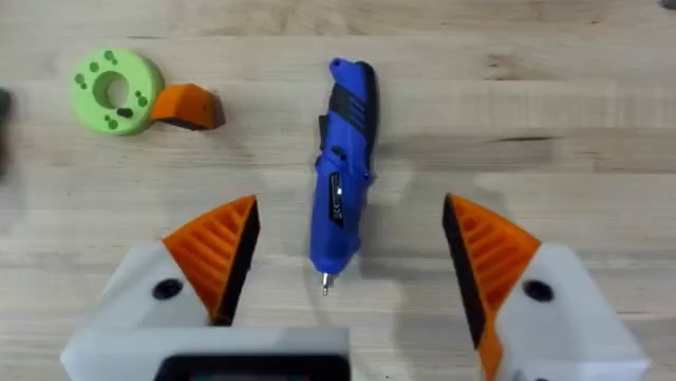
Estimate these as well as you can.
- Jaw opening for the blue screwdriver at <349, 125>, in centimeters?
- 5.1 cm
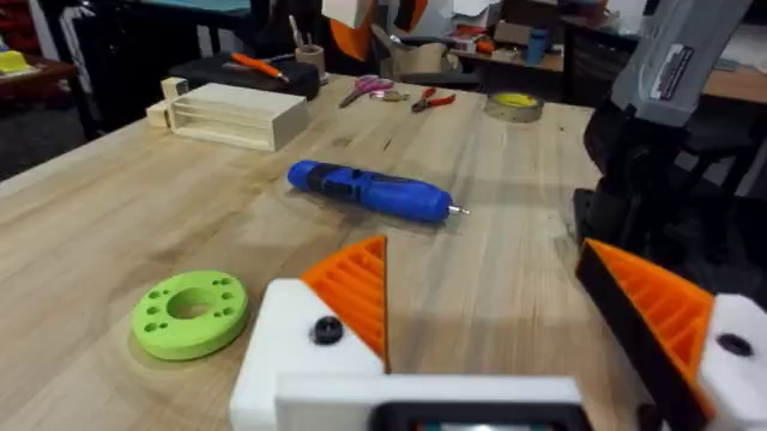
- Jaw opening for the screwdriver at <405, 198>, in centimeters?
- 4.3 cm
